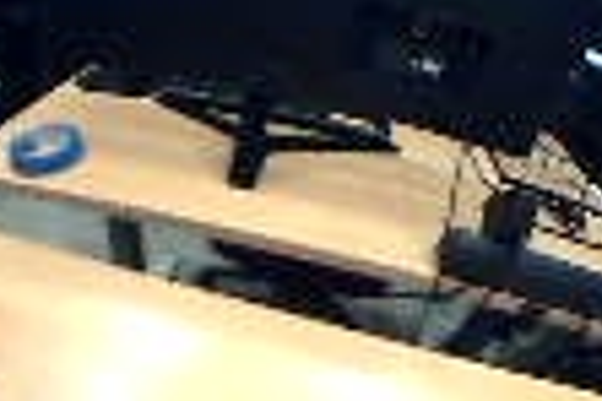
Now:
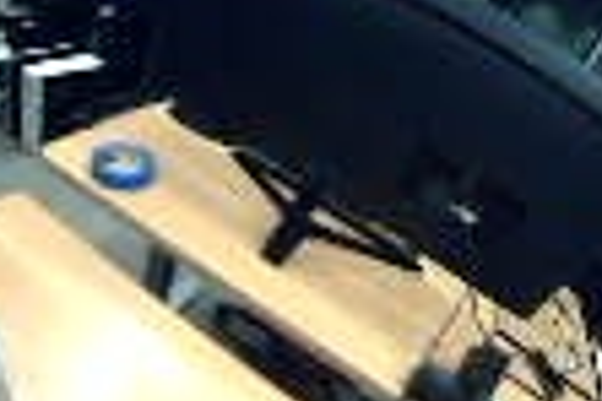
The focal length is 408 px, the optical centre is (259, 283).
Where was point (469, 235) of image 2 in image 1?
[439, 85]
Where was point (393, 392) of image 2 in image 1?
[426, 274]
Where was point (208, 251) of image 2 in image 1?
[172, 201]
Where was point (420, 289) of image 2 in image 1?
[404, 167]
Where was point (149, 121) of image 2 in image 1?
[59, 99]
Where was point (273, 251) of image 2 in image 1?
[240, 176]
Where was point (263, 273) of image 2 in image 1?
[238, 201]
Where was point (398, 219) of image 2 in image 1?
[356, 104]
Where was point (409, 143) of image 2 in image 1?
[346, 8]
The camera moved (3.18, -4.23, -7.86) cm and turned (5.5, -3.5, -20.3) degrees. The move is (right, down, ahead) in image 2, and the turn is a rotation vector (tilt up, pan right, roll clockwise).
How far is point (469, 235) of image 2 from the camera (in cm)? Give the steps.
In image 1: (439, 85)
Lens distortion: too large to triangulate
Estimated depth: about 58.6 cm
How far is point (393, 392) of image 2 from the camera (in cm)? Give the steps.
In image 1: (426, 274)
Lens distortion: too large to triangulate
Estimated depth: about 56.3 cm
